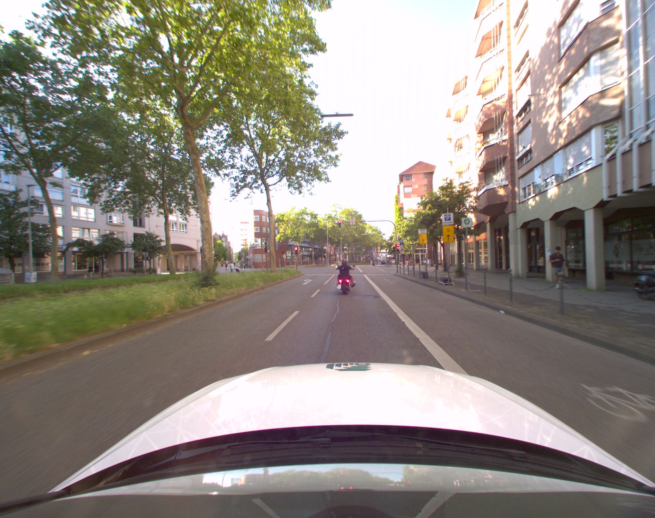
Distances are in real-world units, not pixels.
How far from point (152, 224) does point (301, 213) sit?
3294 cm

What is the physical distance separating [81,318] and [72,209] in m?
41.4

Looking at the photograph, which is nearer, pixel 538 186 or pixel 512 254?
pixel 538 186

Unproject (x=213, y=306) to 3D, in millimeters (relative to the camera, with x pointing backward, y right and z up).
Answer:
(-9499, -3845, -1595)

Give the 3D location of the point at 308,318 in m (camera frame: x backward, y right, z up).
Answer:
(-7.24, -0.47, -1.56)

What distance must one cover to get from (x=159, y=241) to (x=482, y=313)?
1781 inches

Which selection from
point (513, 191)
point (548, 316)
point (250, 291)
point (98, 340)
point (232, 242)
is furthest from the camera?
point (232, 242)

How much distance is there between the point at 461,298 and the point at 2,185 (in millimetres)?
44361

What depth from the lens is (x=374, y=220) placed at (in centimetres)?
3013

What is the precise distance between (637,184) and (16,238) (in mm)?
42802

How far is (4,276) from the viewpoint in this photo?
2329 centimetres

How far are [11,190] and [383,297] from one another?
41670mm

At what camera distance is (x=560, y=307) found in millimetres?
6975

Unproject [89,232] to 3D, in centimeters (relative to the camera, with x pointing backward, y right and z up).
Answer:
(-3809, -3132, 340)

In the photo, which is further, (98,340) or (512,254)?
(512,254)

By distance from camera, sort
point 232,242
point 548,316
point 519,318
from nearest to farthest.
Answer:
point 548,316
point 519,318
point 232,242

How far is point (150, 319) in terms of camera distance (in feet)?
22.6

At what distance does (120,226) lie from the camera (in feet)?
137

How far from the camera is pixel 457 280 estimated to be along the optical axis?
16.0 meters

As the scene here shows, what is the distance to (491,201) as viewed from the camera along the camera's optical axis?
1801 cm

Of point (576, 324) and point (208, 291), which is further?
point (208, 291)

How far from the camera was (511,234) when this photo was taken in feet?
56.0

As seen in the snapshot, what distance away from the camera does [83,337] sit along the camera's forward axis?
17.5 ft
